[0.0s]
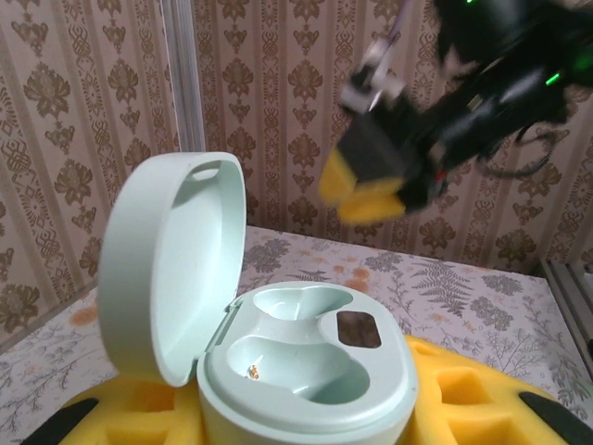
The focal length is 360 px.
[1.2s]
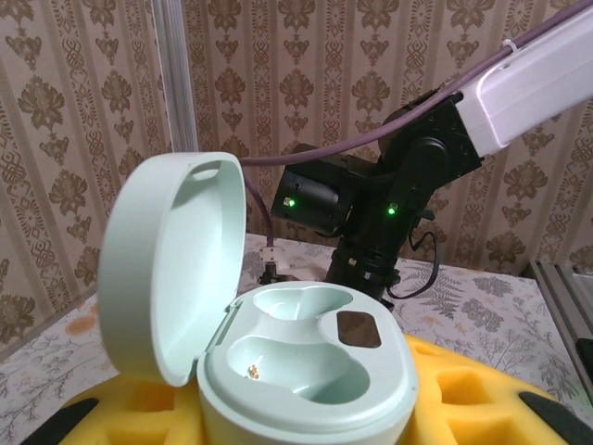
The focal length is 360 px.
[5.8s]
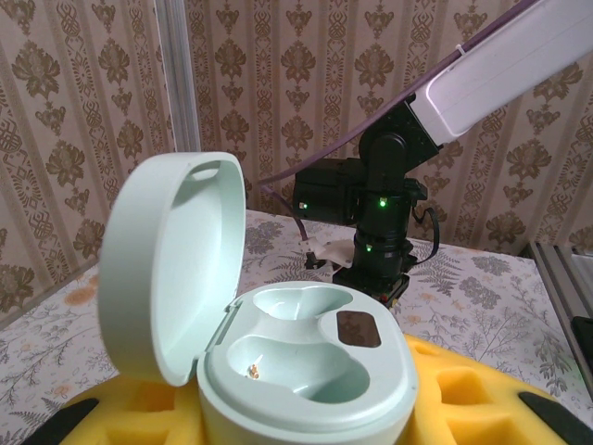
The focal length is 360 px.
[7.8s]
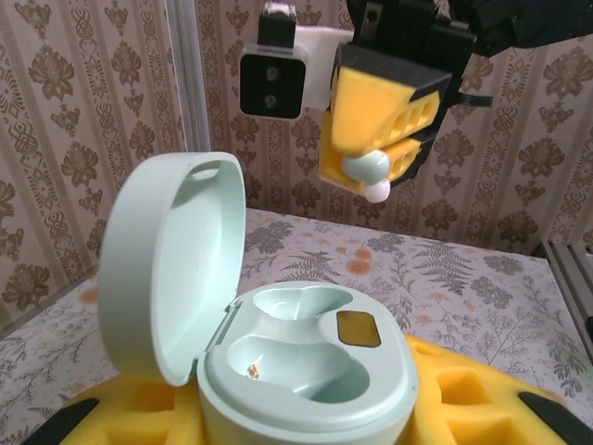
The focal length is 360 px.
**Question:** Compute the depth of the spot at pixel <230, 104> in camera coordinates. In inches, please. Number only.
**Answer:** 30.2

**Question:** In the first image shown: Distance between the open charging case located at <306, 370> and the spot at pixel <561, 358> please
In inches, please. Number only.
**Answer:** 21.2

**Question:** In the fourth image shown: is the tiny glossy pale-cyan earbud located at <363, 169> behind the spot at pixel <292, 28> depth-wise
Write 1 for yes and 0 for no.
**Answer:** 0

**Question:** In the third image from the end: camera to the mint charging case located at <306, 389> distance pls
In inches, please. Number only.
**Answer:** 2.5

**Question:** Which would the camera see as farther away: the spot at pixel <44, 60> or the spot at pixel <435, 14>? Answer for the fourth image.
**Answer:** spot at pixel <44, 60>

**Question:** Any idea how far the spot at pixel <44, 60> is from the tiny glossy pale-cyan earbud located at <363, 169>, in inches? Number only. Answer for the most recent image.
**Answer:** 21.4

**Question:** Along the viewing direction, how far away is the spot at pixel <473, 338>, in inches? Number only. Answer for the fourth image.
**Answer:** 18.3

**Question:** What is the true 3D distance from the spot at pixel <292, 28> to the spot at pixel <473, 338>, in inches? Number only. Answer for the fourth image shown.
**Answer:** 17.0

